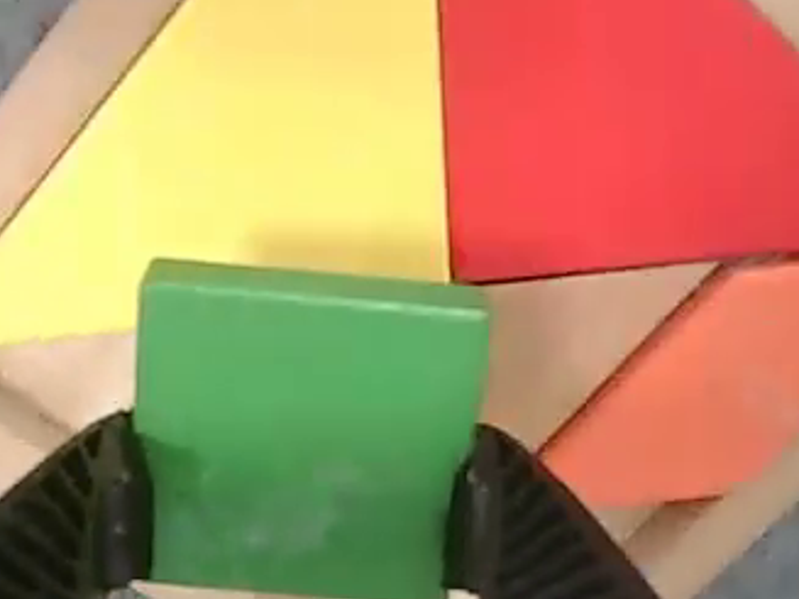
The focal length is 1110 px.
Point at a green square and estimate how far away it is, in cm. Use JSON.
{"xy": [309, 424], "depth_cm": 12.4}
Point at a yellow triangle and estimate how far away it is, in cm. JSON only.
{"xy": [265, 118], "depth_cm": 14.6}
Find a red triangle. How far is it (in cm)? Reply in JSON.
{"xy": [607, 67], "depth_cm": 14.8}
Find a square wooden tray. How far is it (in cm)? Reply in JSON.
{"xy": [64, 62], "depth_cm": 14.2}
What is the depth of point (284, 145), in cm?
14.7
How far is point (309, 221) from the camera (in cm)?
15.1
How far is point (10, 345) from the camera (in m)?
0.156
